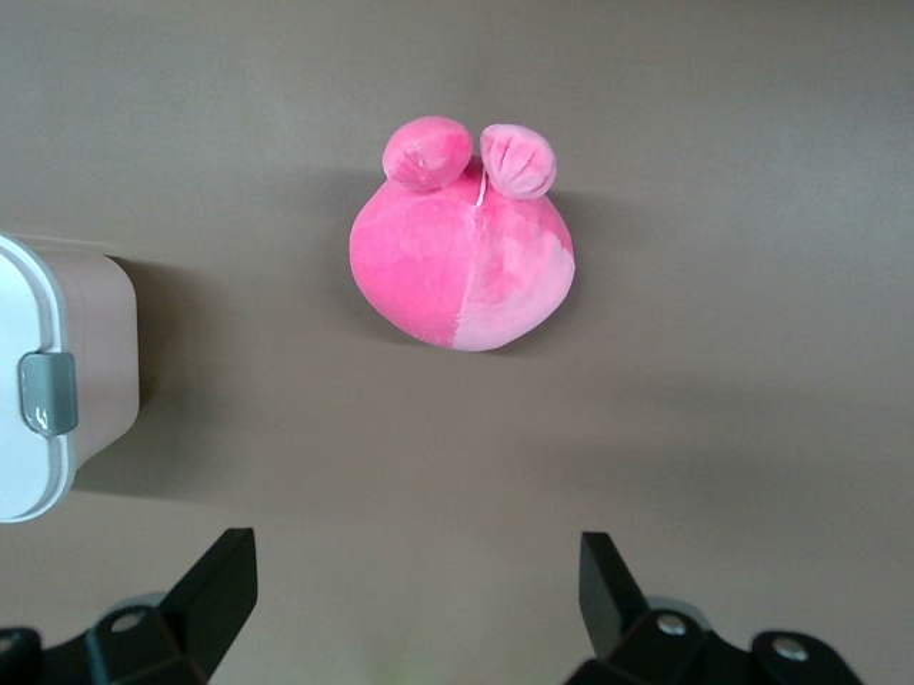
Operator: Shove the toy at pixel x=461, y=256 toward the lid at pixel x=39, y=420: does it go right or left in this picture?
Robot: left
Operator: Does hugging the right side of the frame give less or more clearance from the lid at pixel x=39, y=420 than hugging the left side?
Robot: more
